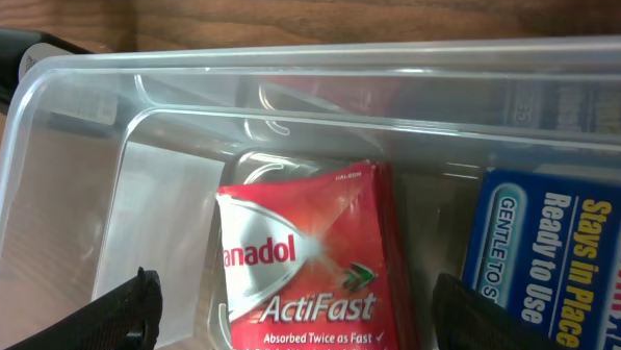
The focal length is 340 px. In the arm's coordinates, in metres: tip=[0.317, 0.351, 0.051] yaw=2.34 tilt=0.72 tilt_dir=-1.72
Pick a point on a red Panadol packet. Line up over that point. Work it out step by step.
Red Panadol packet: at (321, 308)
Spot straight below the gripper: (327, 286)
Error right in the picture ≈ -0.002 m
Error up in the picture ≈ -0.008 m
Picture right, in the arm's axes = (cos(yaw), sin(yaw)) = (cos(2.34), sin(2.34)) = (-0.696, 0.718)
Picture up, in the arm's axes = (-sin(yaw), cos(yaw)) = (-0.718, -0.696)
Move = error right × picture right + error up × picture up = -0.002 × (-0.696, 0.718) + (-0.008) × (-0.718, -0.696) = (0.007, 0.004) m
Goal = tip + move = (0.317, 0.351) + (0.007, 0.004) = (0.324, 0.355) m
Distance to move = √(0.007² + 0.004²) = 0.008 m
Lined up to begin with (within 0.02 m)? 0.008 < 0.02, so yes
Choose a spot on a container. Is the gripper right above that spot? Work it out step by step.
Container: at (140, 127)
Spot straight below the gripper: (327, 286)
Error right in the picture ≈ -0.068 m
Error up in the picture ≈ 0.058 m
Picture right, in the arm's axes = (cos(yaw), sin(yaw)) = (cos(2.34), sin(2.34)) = (-0.696, 0.718)
Picture up, in the arm's axes = (-sin(yaw), cos(yaw)) = (-0.718, -0.696)
Move = error right × picture right + error up × picture up = -0.068 × (-0.696, 0.718) + 0.058 × (-0.718, -0.696) = (0.006, -0.089) m
Goal = tip + move = (0.317, 0.351) + (0.006, -0.089) = (0.323, 0.262) m
Distance to move = √(0.006² + (-0.089)²) = 0.089 m
Lined up (within 0.02 m)? 0.089 ≥ 0.02, so no
